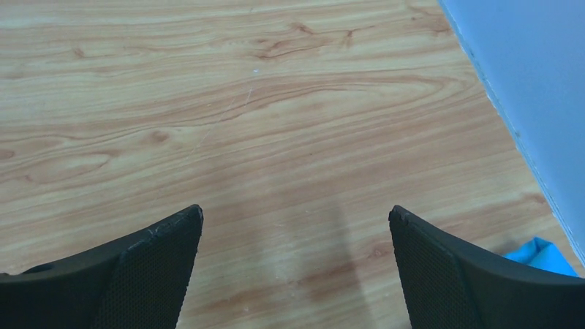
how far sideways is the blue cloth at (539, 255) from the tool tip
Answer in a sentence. The left-right offset of the blue cloth at (539, 255) with respect to the end effector is 149 millimetres to the right.
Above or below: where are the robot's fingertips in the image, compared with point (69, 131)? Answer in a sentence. In the image, the robot's fingertips are below point (69, 131).
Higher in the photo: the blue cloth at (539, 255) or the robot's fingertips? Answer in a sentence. The robot's fingertips are higher in the photo.
